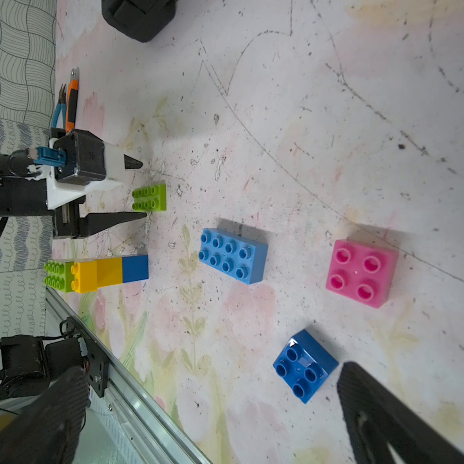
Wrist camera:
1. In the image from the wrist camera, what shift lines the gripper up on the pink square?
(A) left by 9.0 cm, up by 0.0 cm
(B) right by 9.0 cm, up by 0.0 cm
(B) right by 9.0 cm, up by 0.0 cm
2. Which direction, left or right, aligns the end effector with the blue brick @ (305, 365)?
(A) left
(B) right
(B) right
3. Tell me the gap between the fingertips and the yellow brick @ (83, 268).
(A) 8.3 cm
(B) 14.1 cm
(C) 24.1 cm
(C) 24.1 cm
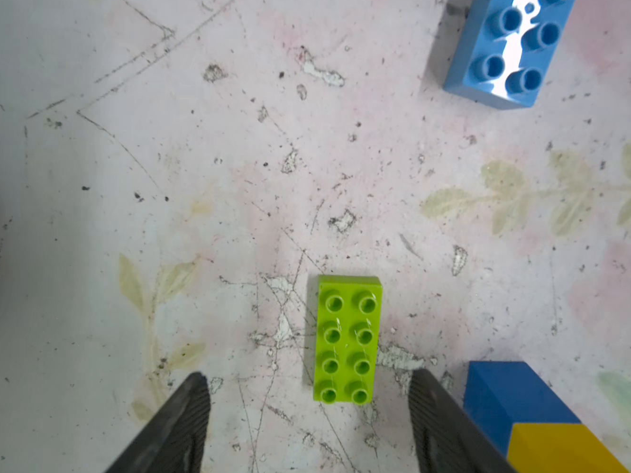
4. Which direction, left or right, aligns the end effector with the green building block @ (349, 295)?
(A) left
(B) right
(B) right
